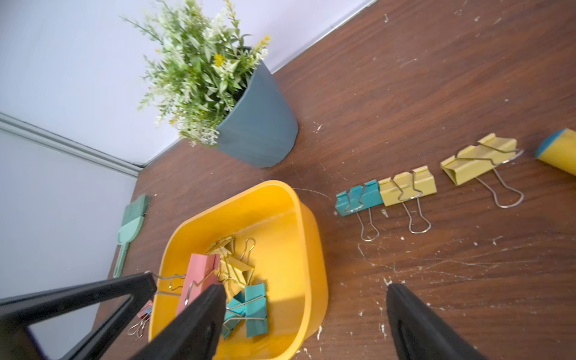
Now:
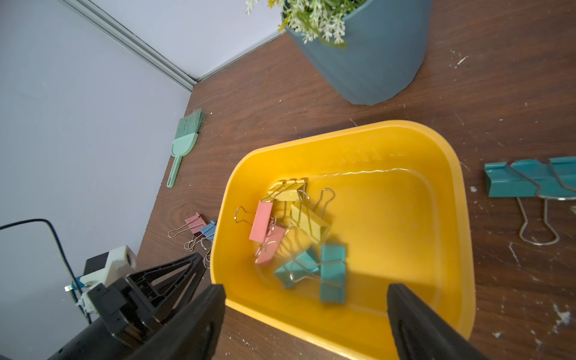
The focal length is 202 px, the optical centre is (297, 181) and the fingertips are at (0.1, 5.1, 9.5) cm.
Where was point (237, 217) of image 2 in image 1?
[173, 285]
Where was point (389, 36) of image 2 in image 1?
[254, 129]
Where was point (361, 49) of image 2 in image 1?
[238, 140]
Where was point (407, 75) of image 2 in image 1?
[287, 143]
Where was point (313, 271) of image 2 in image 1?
[243, 313]
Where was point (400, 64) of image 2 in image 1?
[274, 140]
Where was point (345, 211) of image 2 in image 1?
[262, 253]
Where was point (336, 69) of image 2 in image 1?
[231, 152]
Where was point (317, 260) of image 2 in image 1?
[242, 302]
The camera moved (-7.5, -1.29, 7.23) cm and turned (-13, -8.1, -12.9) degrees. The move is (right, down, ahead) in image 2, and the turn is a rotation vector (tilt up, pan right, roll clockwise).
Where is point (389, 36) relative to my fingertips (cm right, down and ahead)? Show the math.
Match in image 1: (254, 129)
Lens distortion: small
Corrected for the turn = (254, 129) rotated by (13, 8.1, 12.9) degrees = (299, 72)
Disparity in x = 299 - 389 = -90 px
Pixels from centre = 299 - 297 = 2 px
Depth = (focal length * move right - pixels from centre * move ahead) / disparity = (202 * (-7.5) - 2 * 7.23) / (-90) = (-1515 - 14.46) / (-90) = -1529.46 / (-90) = 17.0 cm
Right of the camera ≈ 7.7 cm
Down from the camera ≈ -11.4 cm
Offset = (right, down, depth) - fingertips = (7.7, -11.4, 17.0) - (0.1, 5.1, 9.5) = (7.6, -16.5, 7.5) cm
Would closing now pinch that exact spot? no
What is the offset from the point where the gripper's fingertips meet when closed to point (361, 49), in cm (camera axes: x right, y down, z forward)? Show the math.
Match in image 1: (238, 140)
Lens distortion: small
Corrected for the turn = (238, 140) rotated by (13, 8.1, 12.9) degrees = (281, 81)
Disparity in x = 281 - 361 = -80 px
Pixels from centre = 281 - 297 = -16 px
Depth = (focal length * move right - pixels from centre * move ahead) / disparity = (202 * (-7.5) - (-16) * 7.23) / (-80) = (-1515 - (-115.68)) / (-80) = -1399.32 / (-80) = 17.5 cm
Right of the camera ≈ 5.5 cm
Down from the camera ≈ -10.7 cm
Offset = (right, down, depth) - fingertips = (5.5, -10.7, 17.5) - (0.1, 5.1, 9.5) = (5.4, -15.8, 8.0) cm
Would closing now pinch that exact spot? no
